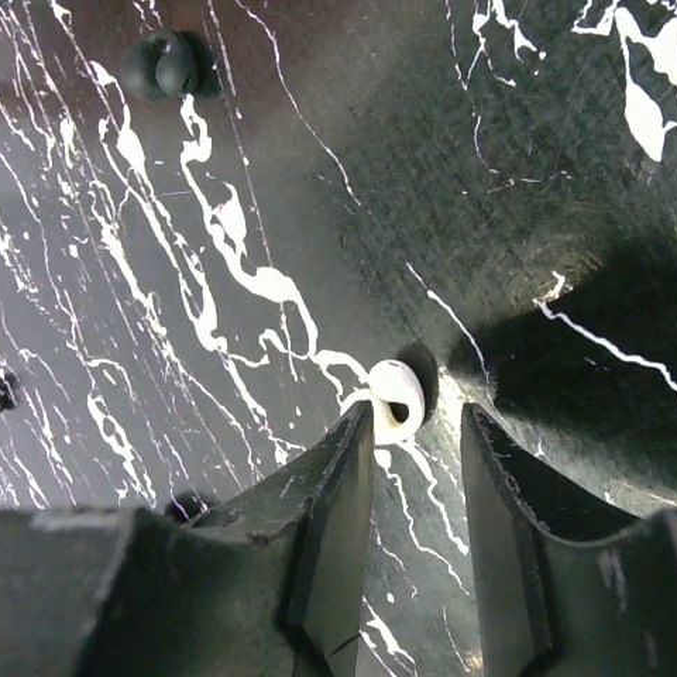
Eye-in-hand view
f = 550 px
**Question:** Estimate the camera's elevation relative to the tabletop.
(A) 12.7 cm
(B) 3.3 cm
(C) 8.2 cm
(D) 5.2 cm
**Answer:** A

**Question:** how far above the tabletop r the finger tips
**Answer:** 1.7 cm.

